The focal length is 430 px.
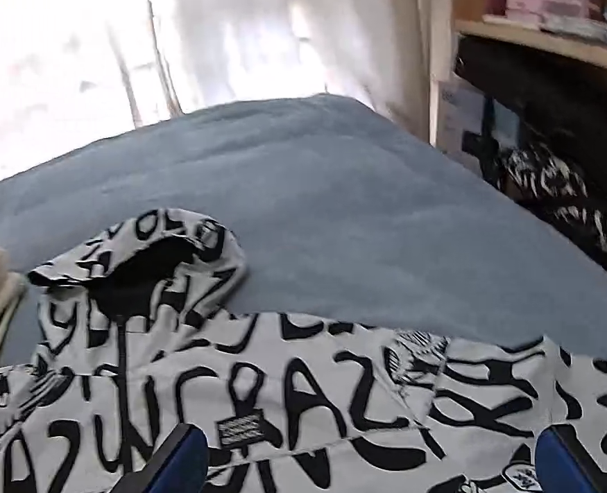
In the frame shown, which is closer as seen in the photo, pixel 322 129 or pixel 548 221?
pixel 548 221

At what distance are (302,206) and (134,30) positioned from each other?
872 millimetres

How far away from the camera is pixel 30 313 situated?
0.53 metres

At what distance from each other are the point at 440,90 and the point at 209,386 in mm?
1209

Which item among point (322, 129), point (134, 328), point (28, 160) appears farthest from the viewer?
point (28, 160)

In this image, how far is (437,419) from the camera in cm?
31.3

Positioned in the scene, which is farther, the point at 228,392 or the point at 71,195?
the point at 71,195

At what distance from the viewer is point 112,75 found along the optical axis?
1.13 meters

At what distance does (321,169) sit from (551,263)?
0.43 m

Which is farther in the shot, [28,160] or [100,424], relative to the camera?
[28,160]

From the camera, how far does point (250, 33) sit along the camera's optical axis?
115.7 centimetres

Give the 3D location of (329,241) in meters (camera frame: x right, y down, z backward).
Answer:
(0.035, -0.007, -0.577)

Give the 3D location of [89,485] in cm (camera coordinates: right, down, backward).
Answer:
(-20.4, 20.2, -30.8)

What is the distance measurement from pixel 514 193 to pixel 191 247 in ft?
2.46

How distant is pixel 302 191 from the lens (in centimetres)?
70.1

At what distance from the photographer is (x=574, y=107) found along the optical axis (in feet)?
2.39

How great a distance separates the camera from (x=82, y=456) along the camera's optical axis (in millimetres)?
331

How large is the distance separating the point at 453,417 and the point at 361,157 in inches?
22.68

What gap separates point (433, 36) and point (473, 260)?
965mm

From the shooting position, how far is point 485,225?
58.0cm

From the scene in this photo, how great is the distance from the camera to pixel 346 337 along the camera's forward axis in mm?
421

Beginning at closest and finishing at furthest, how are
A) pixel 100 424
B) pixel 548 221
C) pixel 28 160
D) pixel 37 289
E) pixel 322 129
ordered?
pixel 100 424 < pixel 37 289 < pixel 548 221 < pixel 322 129 < pixel 28 160

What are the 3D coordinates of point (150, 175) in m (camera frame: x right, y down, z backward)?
(-0.318, -0.153, -0.844)
